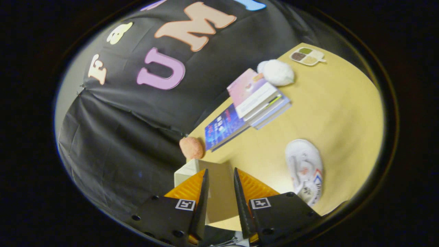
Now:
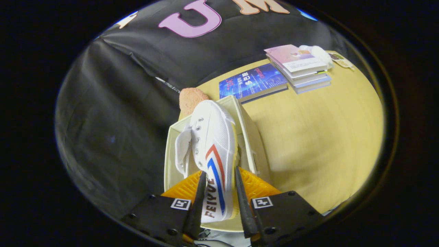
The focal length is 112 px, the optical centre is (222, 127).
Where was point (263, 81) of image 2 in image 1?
[230, 125]
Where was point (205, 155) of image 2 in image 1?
hidden
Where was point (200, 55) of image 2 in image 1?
[185, 103]
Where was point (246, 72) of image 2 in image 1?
[220, 116]
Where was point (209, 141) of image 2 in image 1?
hidden
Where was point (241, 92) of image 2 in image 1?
[217, 138]
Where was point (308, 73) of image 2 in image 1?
[259, 109]
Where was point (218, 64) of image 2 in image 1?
[203, 106]
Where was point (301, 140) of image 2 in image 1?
[260, 173]
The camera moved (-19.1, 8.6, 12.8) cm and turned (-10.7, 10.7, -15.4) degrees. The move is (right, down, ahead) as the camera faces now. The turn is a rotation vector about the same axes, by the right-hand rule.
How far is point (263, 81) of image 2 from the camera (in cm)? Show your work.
Same point in image 1: (230, 125)
Lens distortion: too large to triangulate
Depth ≈ 35.7 cm
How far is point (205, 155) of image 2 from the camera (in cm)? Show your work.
Same point in image 1: hidden, so can't triangulate
Depth ≈ 13.8 cm
